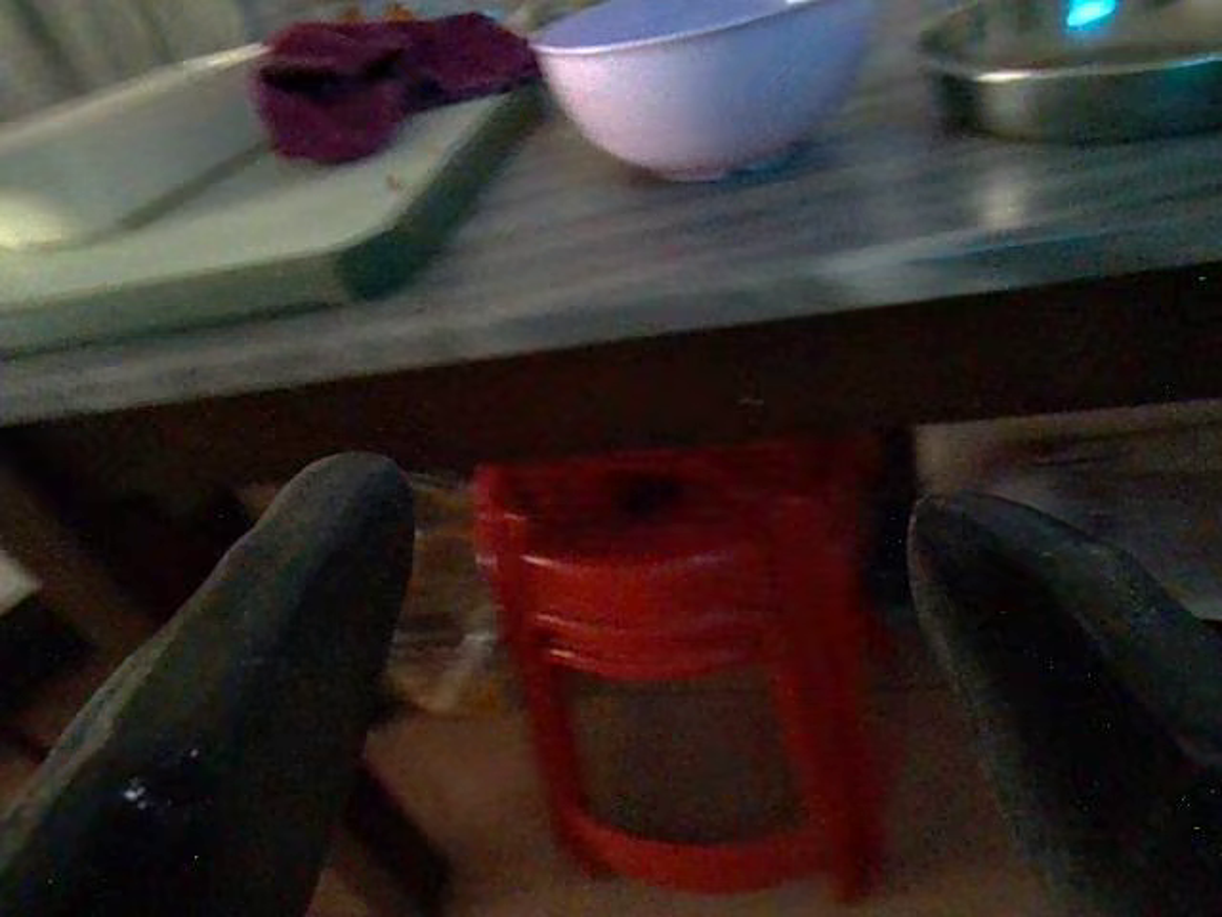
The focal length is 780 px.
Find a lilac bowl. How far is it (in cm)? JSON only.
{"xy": [705, 77], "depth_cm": 26.6}
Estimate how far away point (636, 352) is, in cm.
27.1
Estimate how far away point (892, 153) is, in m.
0.30
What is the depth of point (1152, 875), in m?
0.06
